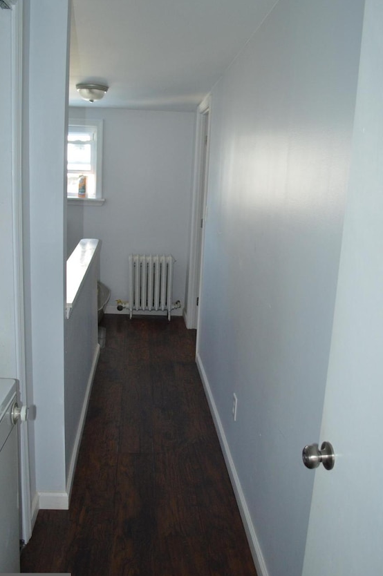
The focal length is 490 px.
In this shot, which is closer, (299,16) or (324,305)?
(324,305)

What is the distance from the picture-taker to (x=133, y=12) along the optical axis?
206 centimetres

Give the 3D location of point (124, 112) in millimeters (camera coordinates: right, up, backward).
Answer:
(-686, 1785, -4963)

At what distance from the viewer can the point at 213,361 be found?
3.24 meters

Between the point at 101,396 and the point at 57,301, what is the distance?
1558mm

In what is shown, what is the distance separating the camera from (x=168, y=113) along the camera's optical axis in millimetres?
4986

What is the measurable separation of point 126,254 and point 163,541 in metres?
3.53

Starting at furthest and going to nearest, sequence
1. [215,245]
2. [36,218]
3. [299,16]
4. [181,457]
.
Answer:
[215,245] → [181,457] → [36,218] → [299,16]

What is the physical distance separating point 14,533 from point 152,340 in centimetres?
306

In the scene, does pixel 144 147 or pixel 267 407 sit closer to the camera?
pixel 267 407

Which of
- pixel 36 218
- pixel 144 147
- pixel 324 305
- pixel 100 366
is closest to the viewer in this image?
pixel 324 305

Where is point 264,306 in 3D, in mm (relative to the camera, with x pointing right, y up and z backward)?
(289, -75, -1957)

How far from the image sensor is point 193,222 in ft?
16.0

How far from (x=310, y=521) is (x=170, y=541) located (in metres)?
1.14

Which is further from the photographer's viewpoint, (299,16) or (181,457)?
(181,457)

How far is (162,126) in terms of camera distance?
5.01 meters

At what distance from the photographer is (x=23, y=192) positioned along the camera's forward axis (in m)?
1.79

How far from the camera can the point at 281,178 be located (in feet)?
5.81

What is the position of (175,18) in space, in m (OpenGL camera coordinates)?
(-0.07, 1.17, -2.10)

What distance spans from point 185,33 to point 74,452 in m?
2.15

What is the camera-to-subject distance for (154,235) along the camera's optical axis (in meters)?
5.27

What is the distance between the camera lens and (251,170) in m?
2.27

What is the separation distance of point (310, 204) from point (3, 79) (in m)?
1.06
